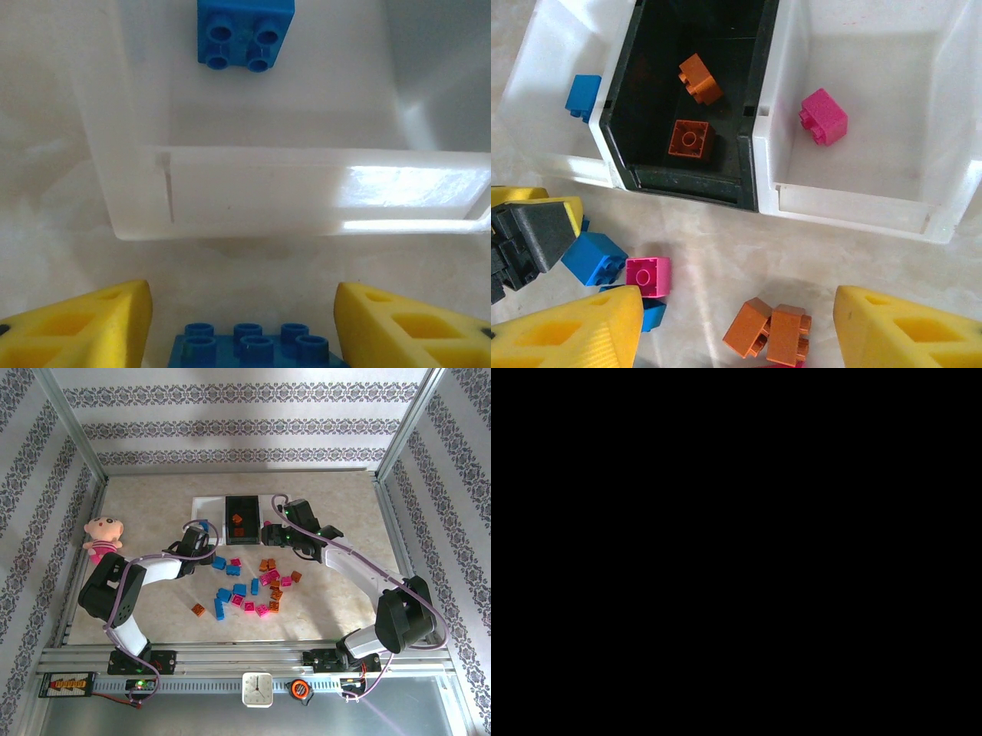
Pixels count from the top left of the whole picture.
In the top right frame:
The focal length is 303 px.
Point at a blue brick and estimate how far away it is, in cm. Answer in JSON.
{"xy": [583, 96], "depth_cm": 30.2}
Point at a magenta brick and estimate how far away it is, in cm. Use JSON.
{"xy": [822, 116], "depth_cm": 21.9}
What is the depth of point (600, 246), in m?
0.267
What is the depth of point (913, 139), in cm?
22.6
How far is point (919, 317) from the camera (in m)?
0.070
